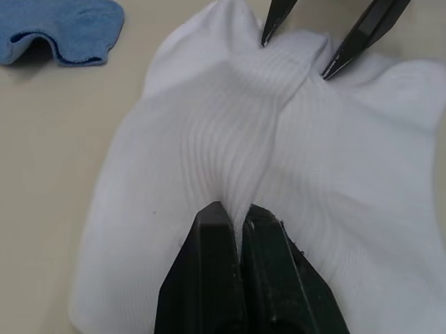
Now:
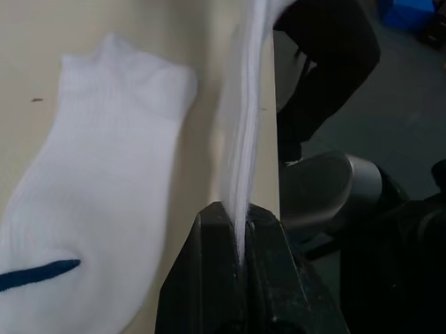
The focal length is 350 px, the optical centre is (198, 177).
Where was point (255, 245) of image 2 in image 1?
on the gripper
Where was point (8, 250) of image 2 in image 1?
hidden
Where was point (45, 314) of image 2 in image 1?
out of view
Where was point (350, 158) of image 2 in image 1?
out of view
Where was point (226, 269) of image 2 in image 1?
on the gripper
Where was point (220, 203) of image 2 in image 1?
on the gripper
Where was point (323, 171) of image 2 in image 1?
out of view
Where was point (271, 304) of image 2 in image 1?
on the gripper
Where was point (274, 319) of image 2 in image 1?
on the gripper
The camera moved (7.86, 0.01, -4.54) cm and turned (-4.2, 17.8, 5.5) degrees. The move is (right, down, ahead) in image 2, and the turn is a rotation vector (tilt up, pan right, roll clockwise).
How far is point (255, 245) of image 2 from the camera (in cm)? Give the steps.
Match in image 1: it moves with the camera, so can't triangulate
Estimated depth: about 6.8 cm
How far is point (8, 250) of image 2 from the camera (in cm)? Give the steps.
Match in image 1: hidden, so can't triangulate
Estimated depth: about 16.3 cm
